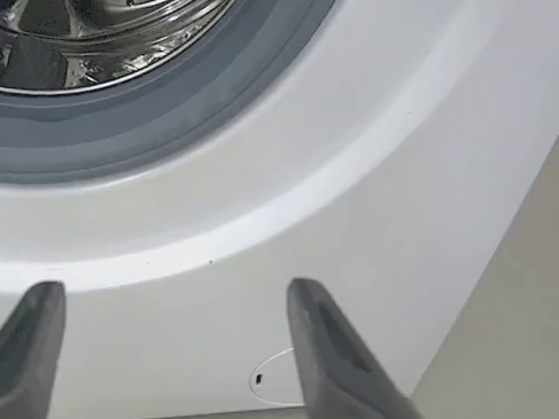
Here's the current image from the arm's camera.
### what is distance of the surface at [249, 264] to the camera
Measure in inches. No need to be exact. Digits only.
15

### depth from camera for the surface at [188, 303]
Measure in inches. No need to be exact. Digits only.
16

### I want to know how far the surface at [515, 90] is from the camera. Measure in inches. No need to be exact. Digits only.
13

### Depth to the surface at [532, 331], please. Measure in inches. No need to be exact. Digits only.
27

